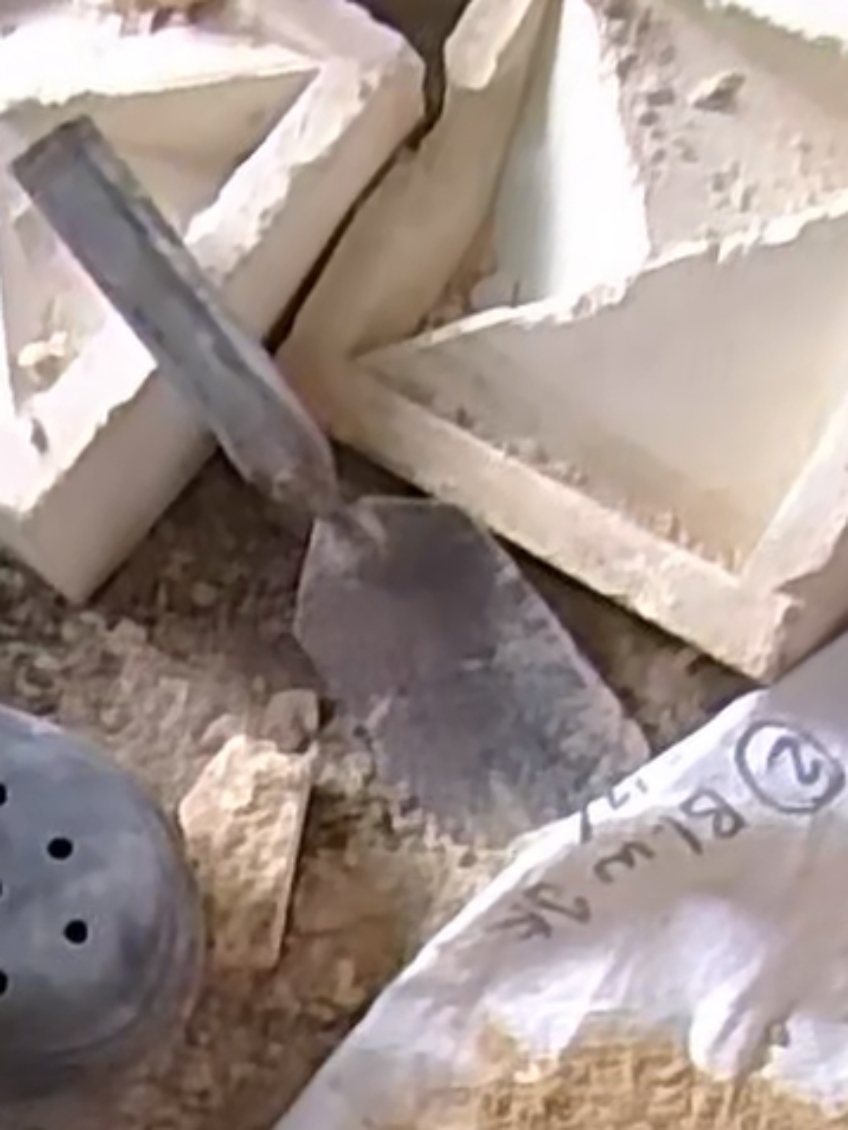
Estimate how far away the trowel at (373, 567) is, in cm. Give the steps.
Edge pixels: (48, 131), (563, 818)
Physical size ≈ 26.5 cm
Size in pixels = √((563 − 48)² + (818 − 131)²) = 859 px
Focal length ≈ 1820 px
Depth = focal length × physical size / size in pixels = 1820 × 26.5 / 859 = 56.1 cm
